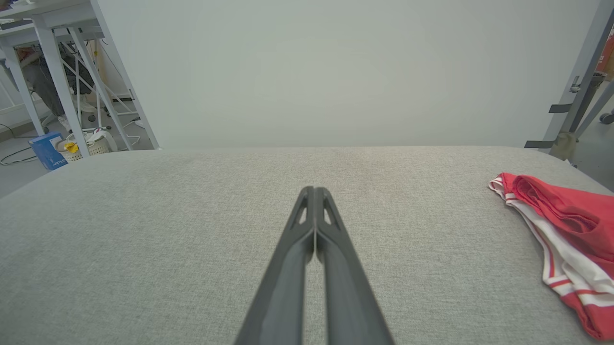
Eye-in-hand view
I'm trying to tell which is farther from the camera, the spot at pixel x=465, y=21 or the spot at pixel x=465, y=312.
the spot at pixel x=465, y=21
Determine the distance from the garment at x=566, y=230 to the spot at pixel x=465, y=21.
45.1 cm
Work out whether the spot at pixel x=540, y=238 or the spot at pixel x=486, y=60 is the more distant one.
the spot at pixel x=486, y=60
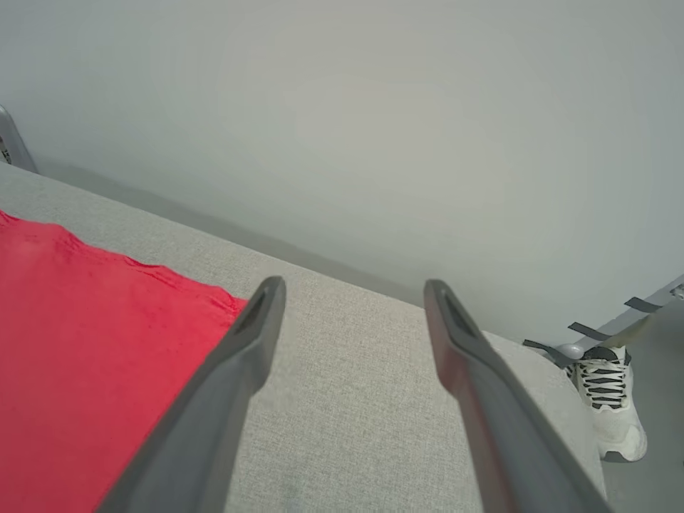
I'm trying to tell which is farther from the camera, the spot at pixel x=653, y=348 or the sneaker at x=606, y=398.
the spot at pixel x=653, y=348
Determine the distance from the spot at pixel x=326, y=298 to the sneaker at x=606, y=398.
62.1 cm
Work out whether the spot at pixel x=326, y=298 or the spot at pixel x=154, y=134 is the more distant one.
the spot at pixel x=154, y=134
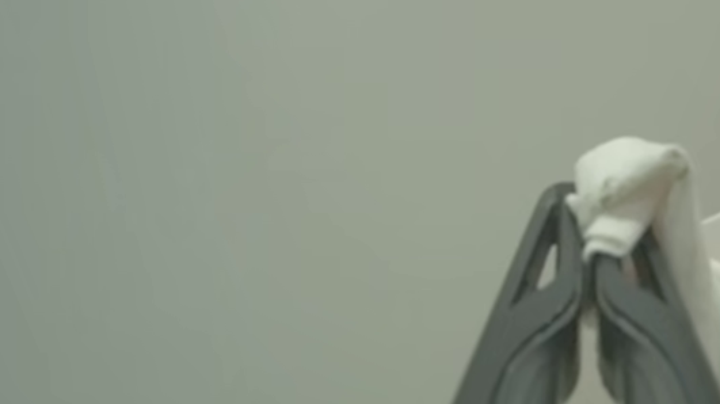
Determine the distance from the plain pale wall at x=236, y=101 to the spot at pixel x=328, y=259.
10.6 cm
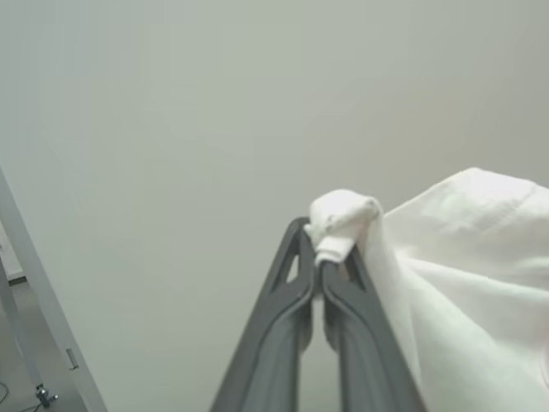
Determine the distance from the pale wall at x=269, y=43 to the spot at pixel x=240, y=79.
5.6 cm
